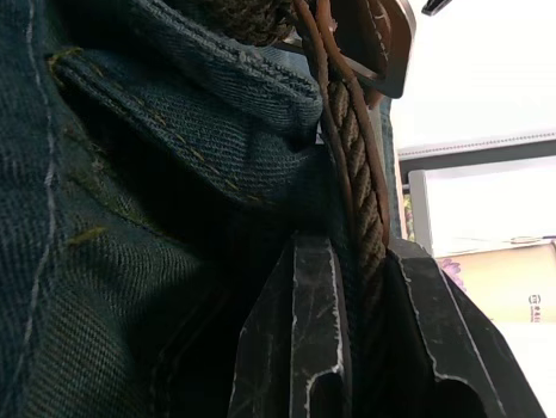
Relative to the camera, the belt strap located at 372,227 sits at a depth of 0.08 m.
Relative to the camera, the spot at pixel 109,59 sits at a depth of 0.09 m.
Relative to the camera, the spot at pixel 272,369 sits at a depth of 0.06 m.
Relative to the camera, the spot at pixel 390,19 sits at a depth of 0.10 m.
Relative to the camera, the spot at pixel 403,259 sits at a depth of 0.08 m.
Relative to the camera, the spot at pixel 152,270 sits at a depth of 0.09 m.
